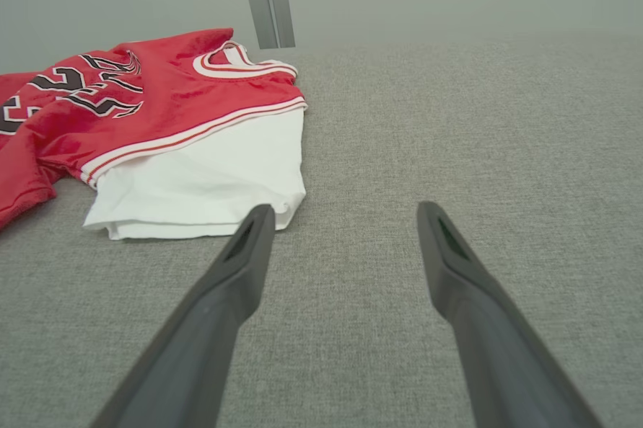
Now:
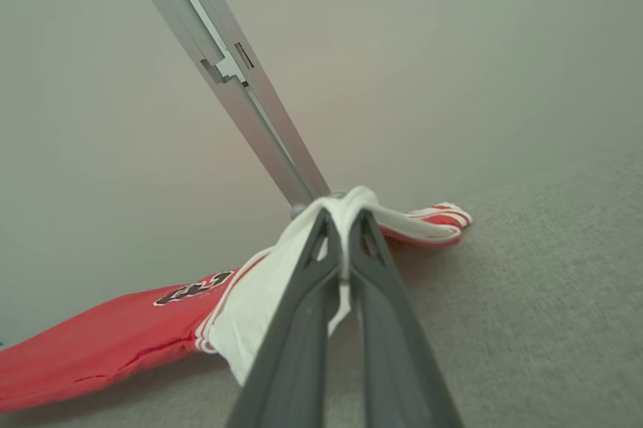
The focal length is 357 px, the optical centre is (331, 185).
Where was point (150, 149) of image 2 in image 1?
out of view
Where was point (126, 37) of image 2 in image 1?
out of view
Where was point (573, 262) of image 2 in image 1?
[447, 40]
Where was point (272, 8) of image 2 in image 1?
out of view
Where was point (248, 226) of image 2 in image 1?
hidden
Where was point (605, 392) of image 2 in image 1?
[441, 62]
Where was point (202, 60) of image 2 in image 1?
out of view
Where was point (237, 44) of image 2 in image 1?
out of view
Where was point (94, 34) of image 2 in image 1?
out of view
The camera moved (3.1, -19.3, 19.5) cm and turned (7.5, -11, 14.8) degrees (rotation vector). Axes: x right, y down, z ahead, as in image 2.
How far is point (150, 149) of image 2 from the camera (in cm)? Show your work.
Same point in image 1: out of view, so can't triangulate
Estimated depth: about 54.3 cm
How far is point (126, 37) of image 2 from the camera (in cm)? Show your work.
Same point in image 1: out of view, so can't triangulate
Estimated depth: about 45.4 cm
